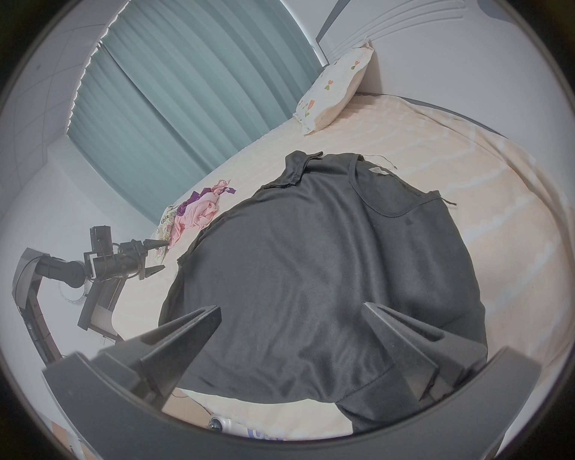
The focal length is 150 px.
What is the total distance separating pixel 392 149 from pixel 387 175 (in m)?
0.108

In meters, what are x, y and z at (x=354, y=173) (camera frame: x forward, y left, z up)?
(0.264, -0.124, 0.105)

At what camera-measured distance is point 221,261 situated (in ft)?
1.058

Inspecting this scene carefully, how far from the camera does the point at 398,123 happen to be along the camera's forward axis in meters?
0.309

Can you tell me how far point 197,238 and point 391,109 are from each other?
0.741 meters

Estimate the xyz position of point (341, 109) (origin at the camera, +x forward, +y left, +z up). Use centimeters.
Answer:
(49.2, -21.1, 46.9)

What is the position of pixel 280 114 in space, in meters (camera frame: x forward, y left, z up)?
(1.274, 0.065, 1.108)

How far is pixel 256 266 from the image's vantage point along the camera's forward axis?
0.851 ft

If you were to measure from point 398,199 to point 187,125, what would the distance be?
1.914 metres

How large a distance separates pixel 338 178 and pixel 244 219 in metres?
0.240

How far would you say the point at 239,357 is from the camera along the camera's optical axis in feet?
0.552

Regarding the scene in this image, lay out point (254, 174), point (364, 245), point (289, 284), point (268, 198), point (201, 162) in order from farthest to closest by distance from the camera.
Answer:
point (201, 162) > point (254, 174) > point (268, 198) > point (289, 284) > point (364, 245)

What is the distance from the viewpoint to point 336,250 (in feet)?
0.650

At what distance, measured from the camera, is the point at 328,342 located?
13.4cm

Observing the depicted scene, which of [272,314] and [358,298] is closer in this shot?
[358,298]

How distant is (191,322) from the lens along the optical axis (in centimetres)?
6.4

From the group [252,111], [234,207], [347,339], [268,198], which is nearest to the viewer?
[347,339]

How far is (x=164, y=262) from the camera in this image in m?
0.569

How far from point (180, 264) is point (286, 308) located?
1.306 ft

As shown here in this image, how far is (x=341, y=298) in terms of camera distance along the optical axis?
157mm

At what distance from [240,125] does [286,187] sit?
55.64 inches

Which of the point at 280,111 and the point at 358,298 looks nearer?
the point at 358,298
